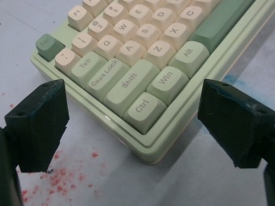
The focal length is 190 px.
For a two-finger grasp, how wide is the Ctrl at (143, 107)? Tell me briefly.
Somewhere near 21 millimetres.
